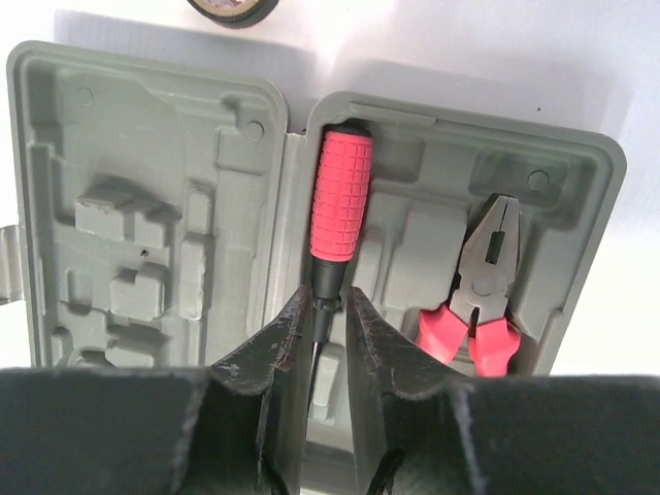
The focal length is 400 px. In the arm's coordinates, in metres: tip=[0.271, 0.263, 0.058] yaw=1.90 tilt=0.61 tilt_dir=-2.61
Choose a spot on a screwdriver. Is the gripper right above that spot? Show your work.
Screwdriver: at (344, 164)
Going straight down, the gripper lands at: (337, 266)
Gap right in the picture: about 0.003 m
Gap up in the picture: about 0.045 m
Picture right, in the arm's axes = (cos(yaw), sin(yaw)) = (cos(1.90), sin(1.90)) = (-0.323, 0.946)
Picture up, in the arm's axes = (-sin(yaw), cos(yaw)) = (-0.946, -0.323)
Move = gap right * picture right + gap up * picture up = 0.003 * (-0.323, 0.946) + 0.045 * (-0.946, -0.323) = (-0.044, -0.012) m
Goal = tip + move = (0.271, 0.263) + (-0.044, -0.012) = (0.227, 0.251) m
Distance to move = sqrt((-0.044)^2 + (-0.012)^2) = 0.046 m
Lined up (within 0.02 m)? 0.046 >= 0.02, so no
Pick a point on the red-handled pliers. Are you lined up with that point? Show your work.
Red-handled pliers: at (475, 308)
Going straight down, the gripper lands at: (337, 266)
Gap right in the picture: about 0.060 m
Gap up in the picture: about -0.018 m
Picture right, in the arm's axes = (cos(yaw), sin(yaw)) = (cos(1.90), sin(1.90)) = (-0.323, 0.946)
Picture up, in the arm's axes = (-sin(yaw), cos(yaw)) = (-0.946, -0.323)
Move = gap right * picture right + gap up * picture up = 0.060 * (-0.323, 0.946) + (-0.018) * (-0.946, -0.323) = (-0.002, 0.063) m
Goal = tip + move = (0.271, 0.263) + (-0.002, 0.063) = (0.269, 0.326) m
Distance to move = sqrt((-0.002)^2 + 0.063^2) = 0.063 m
Lined up (within 0.02 m)? 0.063 >= 0.02, so no
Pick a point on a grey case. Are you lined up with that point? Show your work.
Grey case: at (166, 180)
Going straight down, the gripper lands at: (337, 266)
Gap right in the picture: about -0.085 m
Gap up in the picture: about 0.033 m
Picture right, in the arm's axes = (cos(yaw), sin(yaw)) = (cos(1.90), sin(1.90)) = (-0.323, 0.946)
Picture up, in the arm's axes = (-sin(yaw), cos(yaw)) = (-0.946, -0.323)
Move = gap right * picture right + gap up * picture up = -0.085 * (-0.323, 0.946) + 0.033 * (-0.946, -0.323) = (-0.004, -0.091) m
Goal = tip + move = (0.271, 0.263) + (-0.004, -0.091) = (0.267, 0.172) m
Distance to move = sqrt((-0.004)^2 + (-0.091)^2) = 0.091 m
Lined up (within 0.02 m)? 0.091 >= 0.02, so no
